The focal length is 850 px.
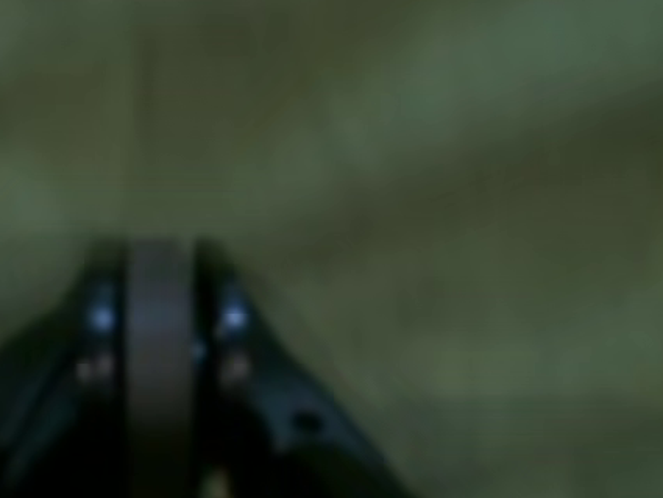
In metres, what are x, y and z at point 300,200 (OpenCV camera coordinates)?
(-0.005, -0.007, 0.122)

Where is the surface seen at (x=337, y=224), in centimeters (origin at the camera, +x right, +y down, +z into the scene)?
(0.0, -0.3, 12.3)

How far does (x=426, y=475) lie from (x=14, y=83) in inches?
3.16

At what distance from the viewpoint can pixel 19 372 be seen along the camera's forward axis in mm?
86

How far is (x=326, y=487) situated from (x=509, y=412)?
2.14 inches

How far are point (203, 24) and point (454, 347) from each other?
0.057 metres

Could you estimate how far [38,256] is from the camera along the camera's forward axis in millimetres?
113

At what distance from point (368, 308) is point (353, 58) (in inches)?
1.36

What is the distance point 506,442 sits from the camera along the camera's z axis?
12.4 centimetres

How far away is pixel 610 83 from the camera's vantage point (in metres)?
0.127

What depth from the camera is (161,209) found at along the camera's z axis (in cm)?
12.0

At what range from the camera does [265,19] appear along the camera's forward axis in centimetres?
12.2

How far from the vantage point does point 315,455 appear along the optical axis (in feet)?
0.262

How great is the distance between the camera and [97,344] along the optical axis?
0.094m

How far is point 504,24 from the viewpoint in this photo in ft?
0.411

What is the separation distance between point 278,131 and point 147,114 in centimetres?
1.9

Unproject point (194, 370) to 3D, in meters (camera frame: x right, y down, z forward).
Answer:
(-0.016, 0.014, 0.095)
